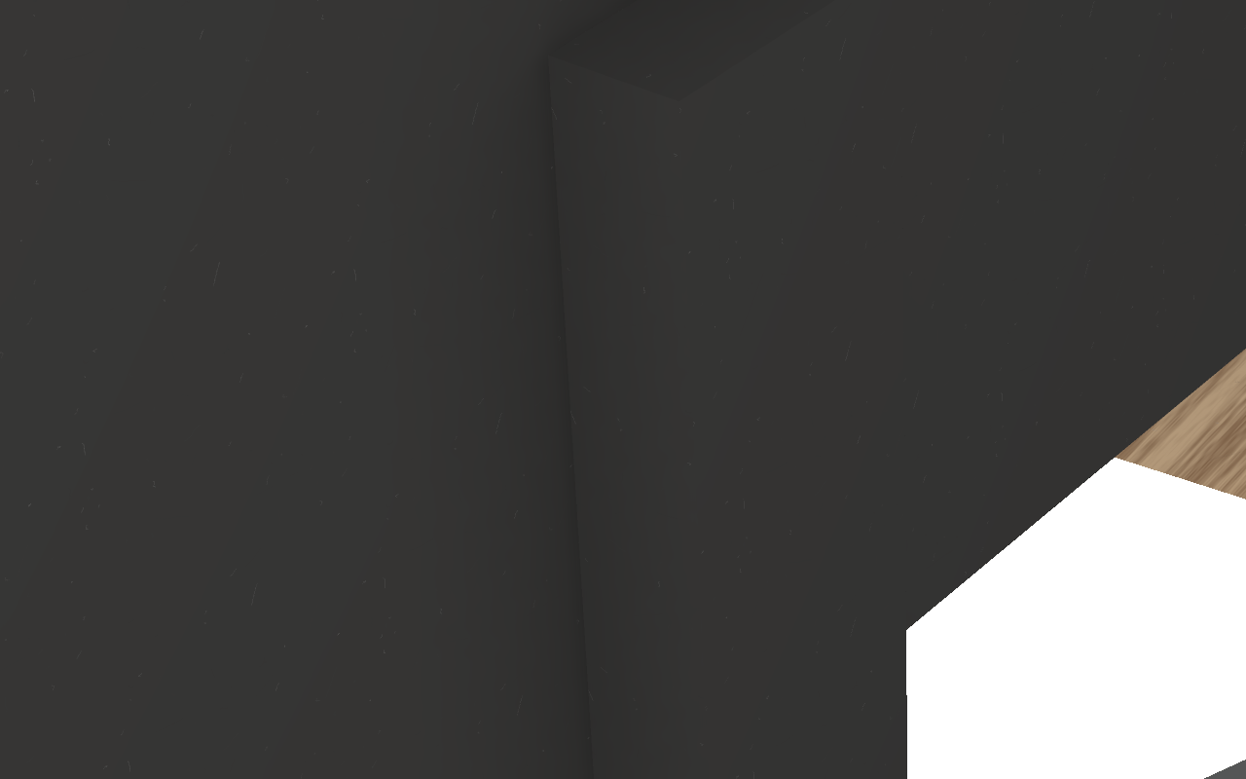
How far from the camera would you say point column 438, row 90 is in cm?
The depth is 59.1 centimeters.

Which of point column 1164, row 426 and point column 335, row 641 is the camera farther from?
It's point column 1164, row 426.

So how far away from us is point column 966, row 305 in this picture in cm?
It's about 73.3 centimeters away.

camera to point column 1055, row 180 distance pls
I need it in cm.
74.5 centimeters, roughly.

Guess how far point column 596, row 637 is from the lens. I need it in cm.
That's 66.4 centimeters.

